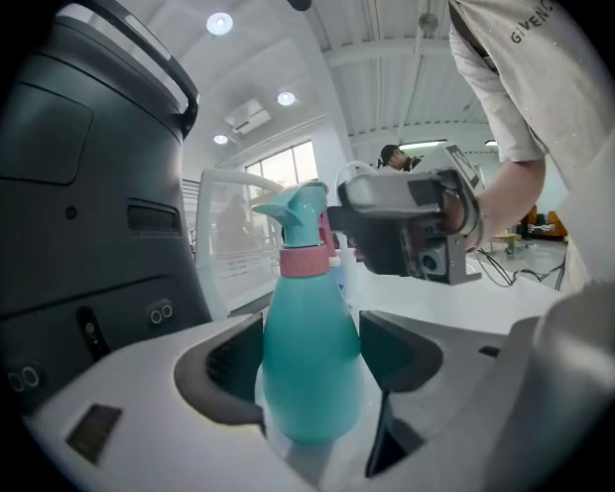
The pink collar at (304, 261) appears at a camera distance of 79mm.
From where the picture was taken, the spot at (325, 122) is about 4099mm away.
The depth of the spot at (234, 152) is 4946mm.
The spot at (295, 152) sits 5005mm from the camera.
In terms of distance to the camera, between the spot at (191, 295) and the spot at (410, 201) the larger belongs to the spot at (191, 295).
